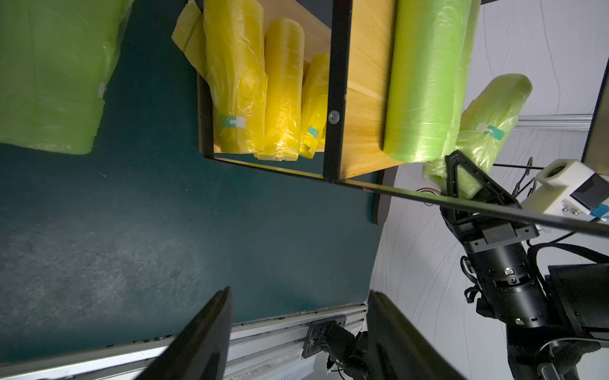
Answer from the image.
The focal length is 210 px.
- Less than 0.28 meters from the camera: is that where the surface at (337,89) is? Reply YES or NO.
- YES
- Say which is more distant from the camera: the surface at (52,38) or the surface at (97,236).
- The surface at (97,236)
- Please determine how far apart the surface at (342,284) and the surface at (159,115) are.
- 0.554 meters
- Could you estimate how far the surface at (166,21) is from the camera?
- 0.194 meters
